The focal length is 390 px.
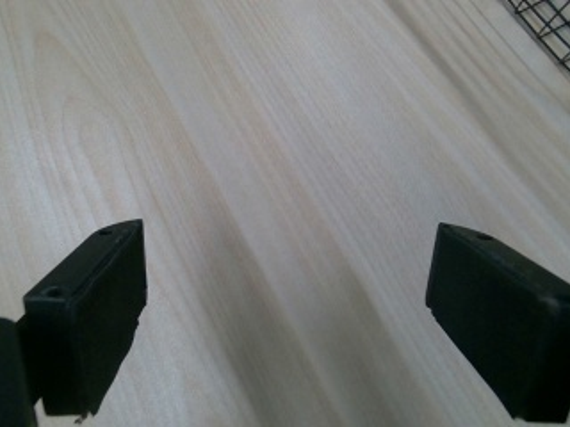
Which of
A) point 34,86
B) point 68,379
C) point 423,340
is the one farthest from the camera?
point 34,86

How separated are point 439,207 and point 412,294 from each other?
33mm

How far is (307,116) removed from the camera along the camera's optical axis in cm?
15.2

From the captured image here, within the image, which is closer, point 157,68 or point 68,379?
point 68,379

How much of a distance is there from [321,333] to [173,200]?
7.2cm

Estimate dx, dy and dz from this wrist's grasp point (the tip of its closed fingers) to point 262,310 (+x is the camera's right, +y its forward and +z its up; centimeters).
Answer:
(-0.6, 2.2, -2.7)

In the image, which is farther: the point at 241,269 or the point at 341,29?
the point at 341,29

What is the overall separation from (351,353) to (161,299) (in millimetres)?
68

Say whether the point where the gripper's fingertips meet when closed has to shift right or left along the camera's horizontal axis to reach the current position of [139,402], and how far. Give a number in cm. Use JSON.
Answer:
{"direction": "left", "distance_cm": 4.7}

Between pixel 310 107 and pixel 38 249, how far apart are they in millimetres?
118

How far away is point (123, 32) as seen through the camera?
6.30 inches

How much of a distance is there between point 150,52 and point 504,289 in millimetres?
152

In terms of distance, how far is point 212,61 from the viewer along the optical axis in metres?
0.157

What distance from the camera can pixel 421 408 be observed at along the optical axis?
0.422 feet

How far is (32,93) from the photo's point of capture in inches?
6.02

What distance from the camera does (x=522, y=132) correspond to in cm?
15.1

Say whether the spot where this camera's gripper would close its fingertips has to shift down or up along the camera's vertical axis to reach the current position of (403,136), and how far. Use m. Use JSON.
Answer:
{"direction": "up", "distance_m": 0.036}

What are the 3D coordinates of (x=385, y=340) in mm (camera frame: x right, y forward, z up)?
(33, 133, -43)

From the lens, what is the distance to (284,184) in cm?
14.6

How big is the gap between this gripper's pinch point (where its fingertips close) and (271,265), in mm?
29

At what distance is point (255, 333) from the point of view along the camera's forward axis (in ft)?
0.436

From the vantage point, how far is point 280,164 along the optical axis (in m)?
0.147

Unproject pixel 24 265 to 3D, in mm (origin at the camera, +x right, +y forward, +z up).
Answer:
(-98, 136, -20)

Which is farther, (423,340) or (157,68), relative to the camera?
(157,68)

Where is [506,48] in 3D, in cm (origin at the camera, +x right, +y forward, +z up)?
(8.6, 15.9, 6.5)

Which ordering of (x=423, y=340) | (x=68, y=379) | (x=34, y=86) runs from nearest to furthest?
1. (x=68, y=379)
2. (x=423, y=340)
3. (x=34, y=86)
